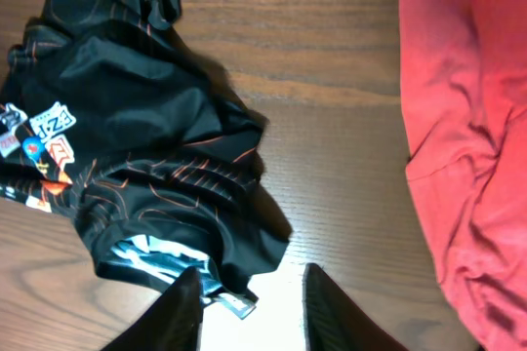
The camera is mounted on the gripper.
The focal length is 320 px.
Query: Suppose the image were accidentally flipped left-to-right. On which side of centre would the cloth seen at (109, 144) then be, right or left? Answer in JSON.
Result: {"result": "right"}
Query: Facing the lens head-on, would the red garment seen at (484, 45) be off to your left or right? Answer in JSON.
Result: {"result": "left"}
